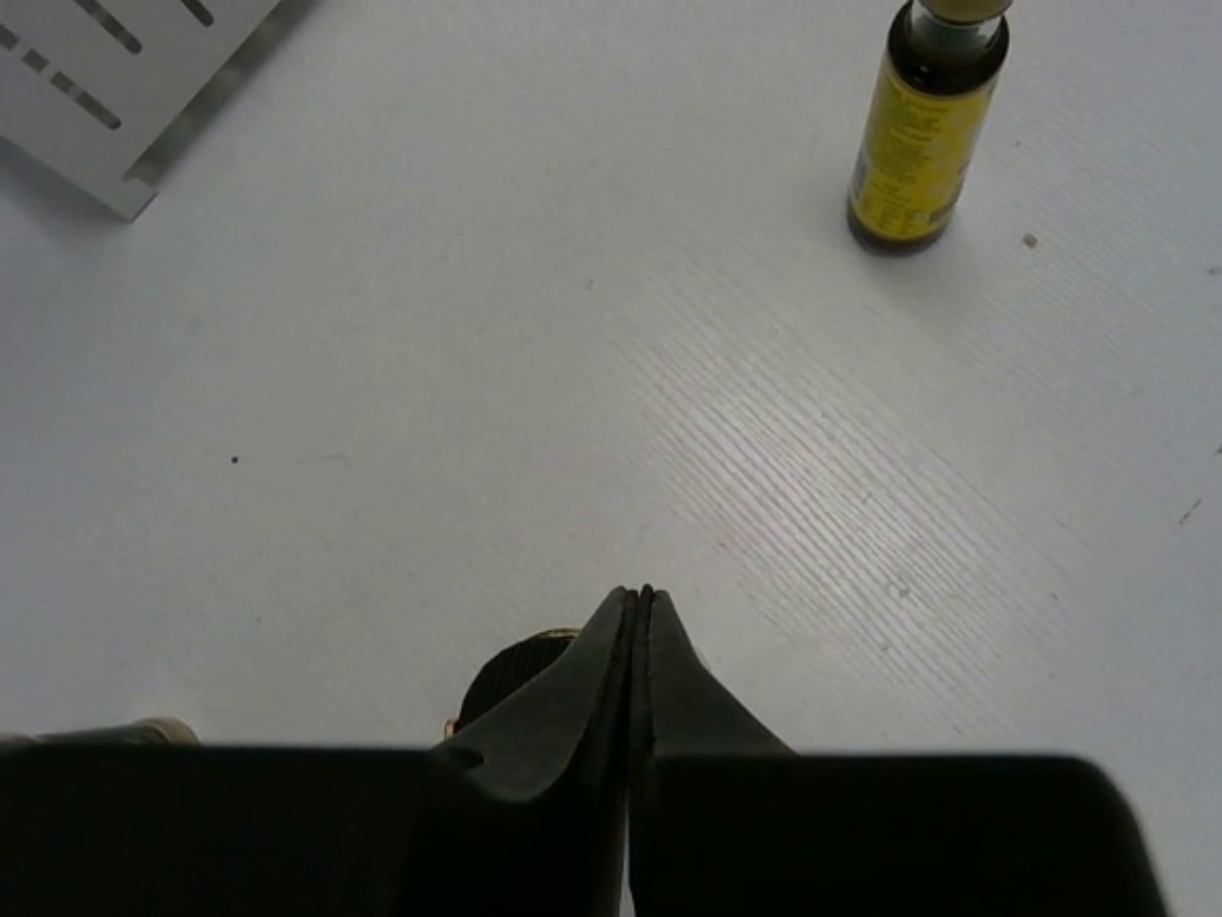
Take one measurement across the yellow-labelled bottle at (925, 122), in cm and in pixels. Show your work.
True size ≈ 3.6 cm
Edges: (870, 108), (976, 135)
Size in the image = √((976 - 870)² + (135 - 108)²) = 109 px
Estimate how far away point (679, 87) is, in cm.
37.5
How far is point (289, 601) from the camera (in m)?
0.358
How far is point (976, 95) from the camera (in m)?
0.253
